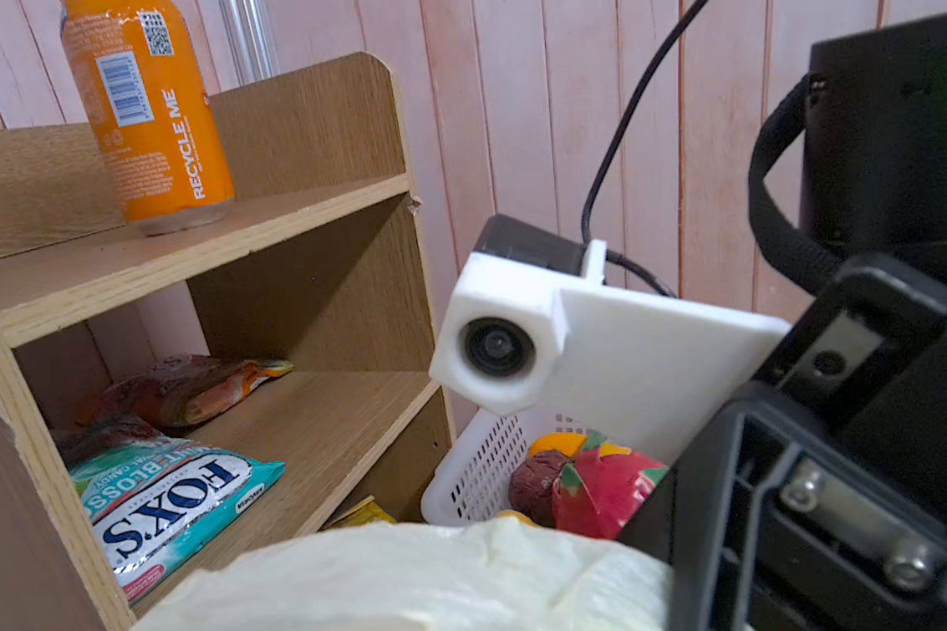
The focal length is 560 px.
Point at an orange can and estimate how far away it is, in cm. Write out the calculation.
Location: (127, 42)
Endpoints: (88, 116), (202, 82)
Apparent size = √((202 - 88)² + (116 - 82)²) = 119 px
Physical size ≈ 6.2 cm
Depth = focal length · physical size / apparent size = 560 · 6.2 / 119 = 29.2 cm
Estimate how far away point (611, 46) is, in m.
0.52
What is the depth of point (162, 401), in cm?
45.5
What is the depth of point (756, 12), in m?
0.47
